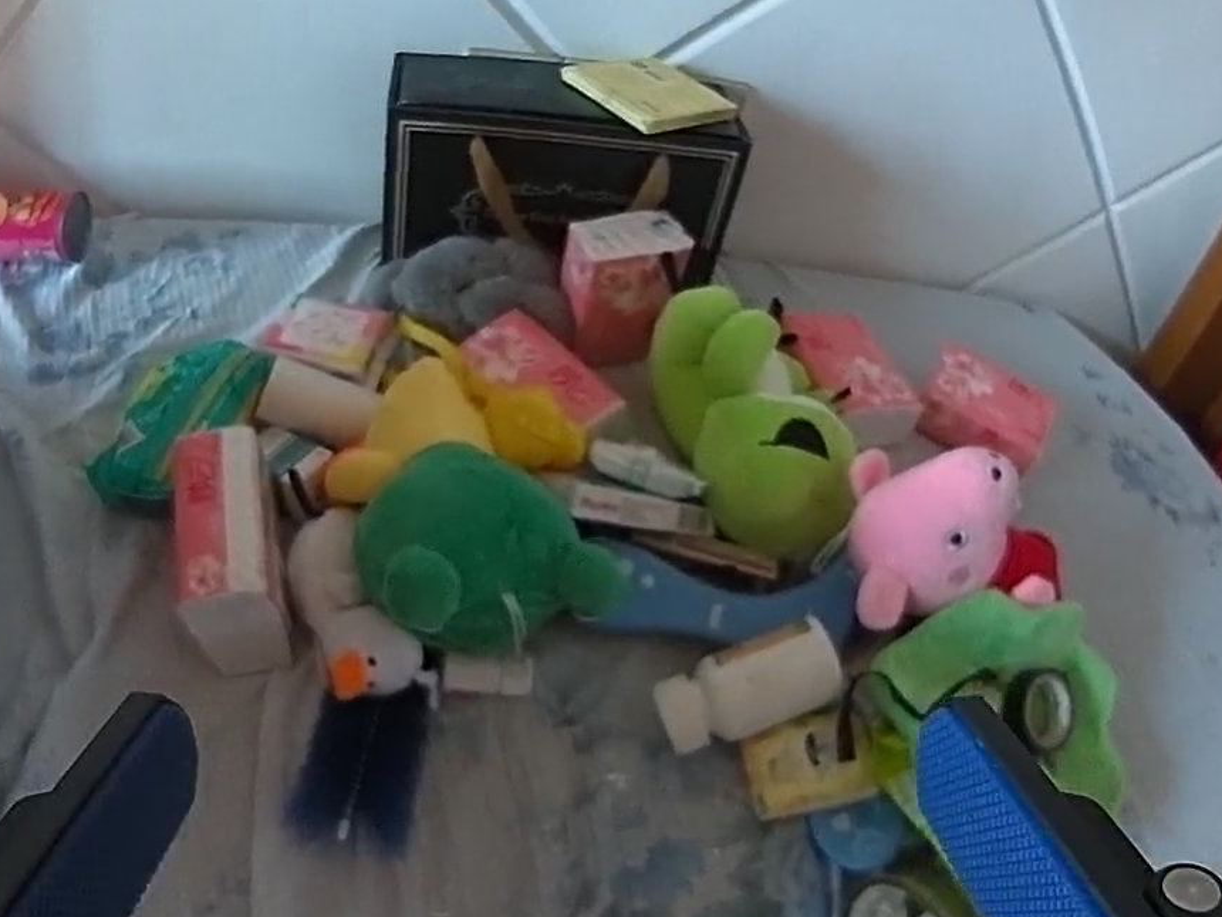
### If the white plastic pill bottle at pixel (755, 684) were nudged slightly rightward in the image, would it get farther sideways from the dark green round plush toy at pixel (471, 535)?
yes

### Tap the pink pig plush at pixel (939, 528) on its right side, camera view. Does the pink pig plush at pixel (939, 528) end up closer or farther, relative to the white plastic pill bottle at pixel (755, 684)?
closer

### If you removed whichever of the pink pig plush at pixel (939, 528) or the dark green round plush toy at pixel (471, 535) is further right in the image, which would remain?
the dark green round plush toy

